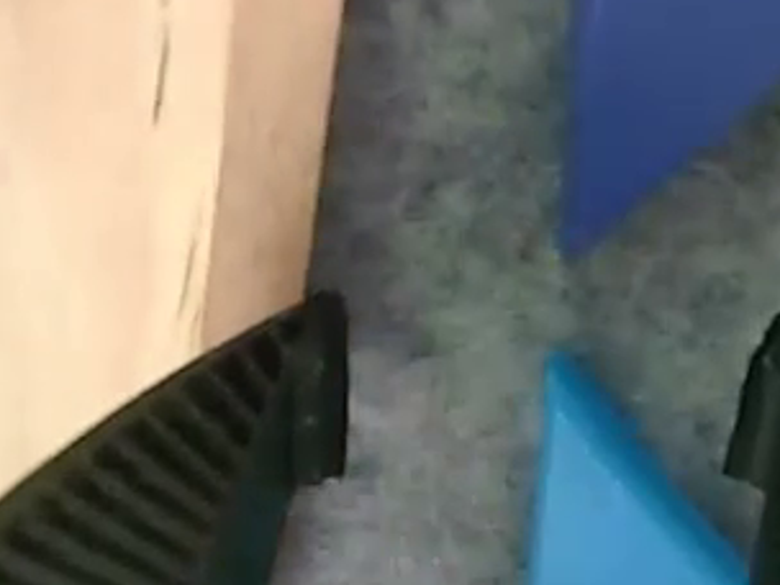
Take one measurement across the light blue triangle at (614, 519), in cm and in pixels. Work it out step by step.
Physical span ≈ 2.3 cm
Opposite edges: (532, 511), (721, 531)
Apparent span = √((721 - 532)² + (531 - 511)²) = 190 px
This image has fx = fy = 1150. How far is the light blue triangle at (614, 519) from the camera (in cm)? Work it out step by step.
Distance = focal length · physical span / apparent span = 1150 · 2.3 / 190 = 13.9 cm
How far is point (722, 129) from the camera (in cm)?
11.9
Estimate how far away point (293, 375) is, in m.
0.12
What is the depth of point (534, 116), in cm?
12.2
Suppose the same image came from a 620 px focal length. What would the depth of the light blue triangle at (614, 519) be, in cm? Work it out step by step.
Distance = focal length · physical span / apparent span = 620 · 2.3 / 190 = 7.5 cm
